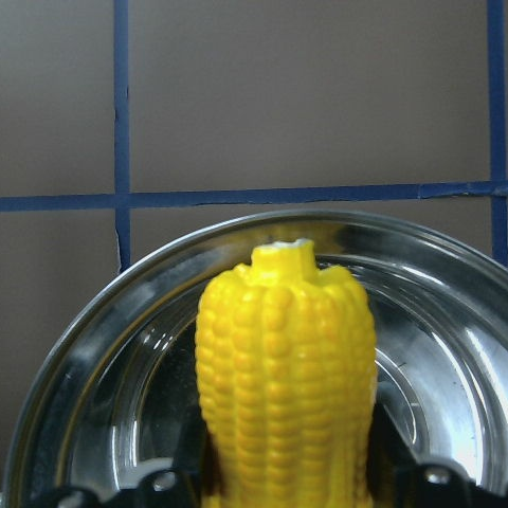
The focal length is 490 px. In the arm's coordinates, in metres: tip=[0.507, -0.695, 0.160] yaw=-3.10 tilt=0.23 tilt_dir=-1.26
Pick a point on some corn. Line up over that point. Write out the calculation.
Corn: at (285, 338)
Going straight down, the gripper lands at: (285, 432)
Gap right in the image ≈ 0.001 m
Gap up in the image ≈ 0.032 m
Image right, in the arm's axes = (cos(yaw), sin(yaw)) = (cos(-3.10), sin(-3.10)) = (-0.999, -0.042)
Image up, in the arm's axes = (-sin(yaw), cos(yaw)) = (0.042, -0.999)
Move = gap right × image right + gap up × image up = 0.001 × (-0.999, -0.042) + 0.032 × (0.042, -0.999) = (0.000, -0.032) m
Goal = tip + move = (0.507, -0.695) + (0.000, -0.032) = (0.507, -0.727) m
Length of the move = √(0.000² + (-0.032)²) = 0.032 m
Lined up before moving (within 0.02 m)? 0.032 ≥ 0.02, so no
